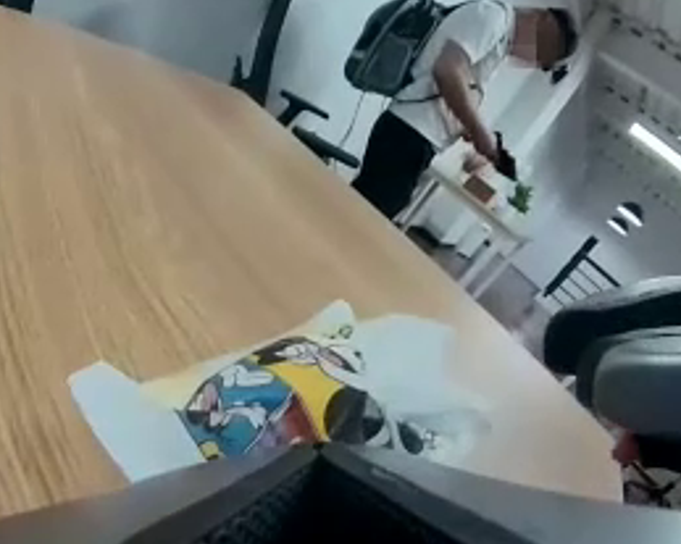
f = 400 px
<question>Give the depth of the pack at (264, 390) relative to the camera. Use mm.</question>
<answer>~126 millimeters</answer>
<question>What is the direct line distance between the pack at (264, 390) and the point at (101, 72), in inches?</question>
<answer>~16.3 inches</answer>
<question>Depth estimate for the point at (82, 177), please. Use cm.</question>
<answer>~20.5 centimeters</answer>
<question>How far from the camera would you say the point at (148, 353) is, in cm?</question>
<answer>~14.8 centimeters</answer>
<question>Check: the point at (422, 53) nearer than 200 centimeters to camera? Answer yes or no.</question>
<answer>yes</answer>
